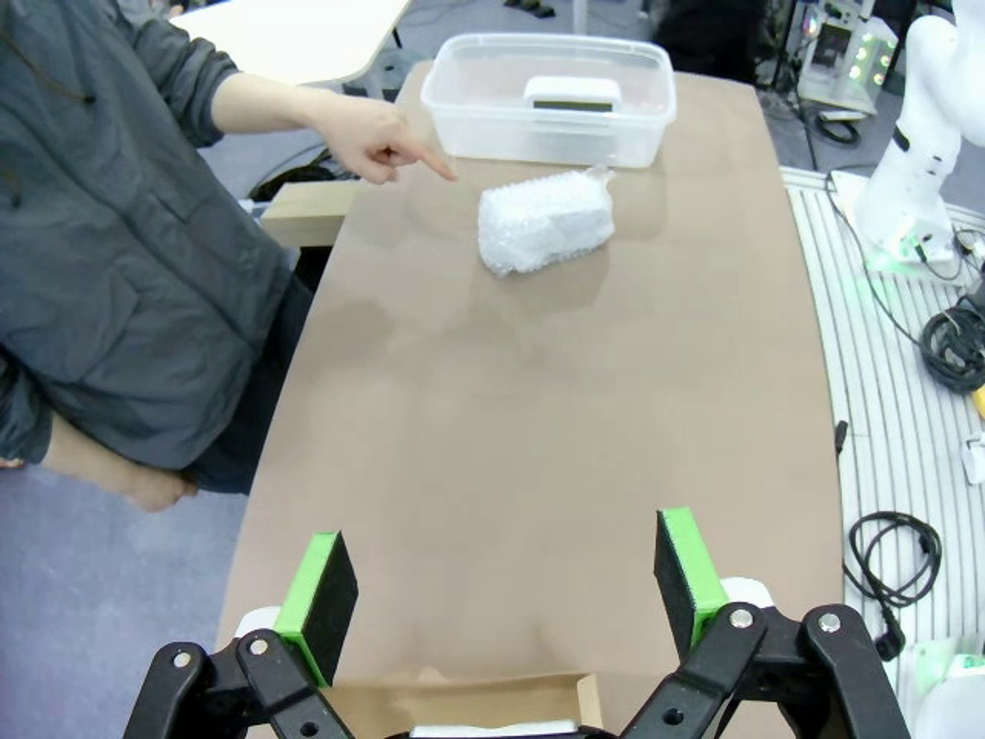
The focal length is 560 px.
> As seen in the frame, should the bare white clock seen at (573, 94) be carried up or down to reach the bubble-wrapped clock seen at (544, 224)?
down
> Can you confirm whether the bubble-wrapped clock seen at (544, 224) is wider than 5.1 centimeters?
yes
